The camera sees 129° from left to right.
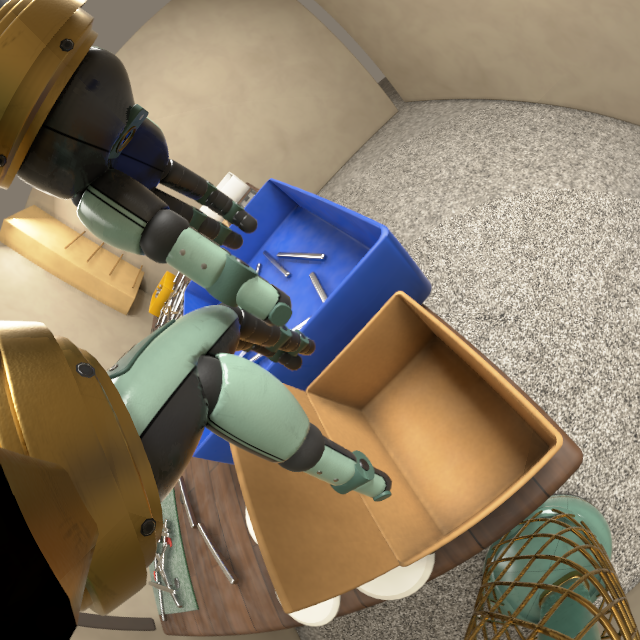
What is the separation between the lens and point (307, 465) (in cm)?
8.5

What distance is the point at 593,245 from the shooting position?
0.743 meters

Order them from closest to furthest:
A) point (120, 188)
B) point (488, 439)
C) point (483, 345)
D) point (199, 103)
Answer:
point (120, 188)
point (488, 439)
point (483, 345)
point (199, 103)

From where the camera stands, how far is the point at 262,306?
0.095m

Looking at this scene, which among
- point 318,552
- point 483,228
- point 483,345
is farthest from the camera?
point 483,228

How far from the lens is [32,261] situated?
1313 millimetres

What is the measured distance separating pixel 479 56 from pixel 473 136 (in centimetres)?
67.1

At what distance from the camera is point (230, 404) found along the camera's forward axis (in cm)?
7.2

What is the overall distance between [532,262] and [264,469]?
1.247 metres

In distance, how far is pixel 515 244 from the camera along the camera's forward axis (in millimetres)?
1022

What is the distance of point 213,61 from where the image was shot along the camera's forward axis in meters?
1.500

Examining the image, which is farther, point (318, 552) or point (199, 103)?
point (199, 103)

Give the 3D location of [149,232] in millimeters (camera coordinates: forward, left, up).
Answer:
(77, 55, 28)

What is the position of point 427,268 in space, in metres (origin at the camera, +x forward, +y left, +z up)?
(1.319, -0.531, 0.254)

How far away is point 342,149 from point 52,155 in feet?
9.258

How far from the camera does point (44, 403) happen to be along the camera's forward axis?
2.5 cm

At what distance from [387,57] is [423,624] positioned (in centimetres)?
376.0

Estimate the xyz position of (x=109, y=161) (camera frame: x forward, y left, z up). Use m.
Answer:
(0.069, 0.074, 0.056)

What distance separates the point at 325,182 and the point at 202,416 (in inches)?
109.42

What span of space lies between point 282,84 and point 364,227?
2393mm

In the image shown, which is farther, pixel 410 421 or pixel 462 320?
pixel 462 320

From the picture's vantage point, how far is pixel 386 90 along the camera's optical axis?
2848mm

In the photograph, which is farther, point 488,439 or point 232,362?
point 488,439
